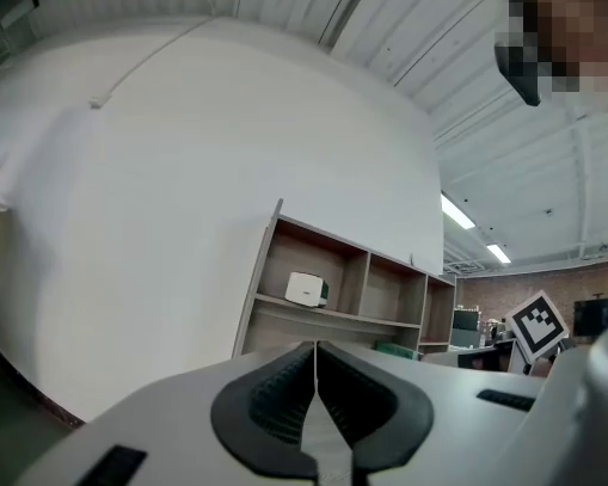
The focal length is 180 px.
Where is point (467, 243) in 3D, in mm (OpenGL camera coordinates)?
(3688, 66, -3200)

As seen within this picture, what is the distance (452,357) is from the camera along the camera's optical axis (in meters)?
0.142

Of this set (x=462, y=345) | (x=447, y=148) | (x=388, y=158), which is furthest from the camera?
(x=462, y=345)

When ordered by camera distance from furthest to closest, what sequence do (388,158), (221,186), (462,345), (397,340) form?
1. (462,345)
2. (388,158)
3. (397,340)
4. (221,186)

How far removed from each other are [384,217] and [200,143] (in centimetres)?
81.4

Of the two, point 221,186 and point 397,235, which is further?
point 397,235

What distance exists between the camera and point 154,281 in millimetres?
450

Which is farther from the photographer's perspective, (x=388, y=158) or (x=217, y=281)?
(x=388, y=158)

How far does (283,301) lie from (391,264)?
1.384 ft

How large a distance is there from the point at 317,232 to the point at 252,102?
0.687 meters

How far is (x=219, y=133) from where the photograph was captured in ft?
2.012

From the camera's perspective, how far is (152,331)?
0.413m

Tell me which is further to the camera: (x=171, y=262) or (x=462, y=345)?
(x=462, y=345)

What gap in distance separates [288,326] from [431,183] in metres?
1.214

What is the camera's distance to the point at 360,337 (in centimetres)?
61.7

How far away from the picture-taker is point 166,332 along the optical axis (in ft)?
1.402

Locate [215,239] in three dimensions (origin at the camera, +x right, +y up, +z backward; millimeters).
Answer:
(-275, 14, -537)

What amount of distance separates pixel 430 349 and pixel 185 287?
106.2cm

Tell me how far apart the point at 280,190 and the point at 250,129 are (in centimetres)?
29.8

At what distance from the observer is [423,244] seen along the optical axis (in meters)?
0.850

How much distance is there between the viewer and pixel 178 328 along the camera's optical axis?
442 mm

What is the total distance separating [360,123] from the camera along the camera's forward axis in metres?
0.888

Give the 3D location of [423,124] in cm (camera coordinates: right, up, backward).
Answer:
(98.1, 102.0, -120.4)
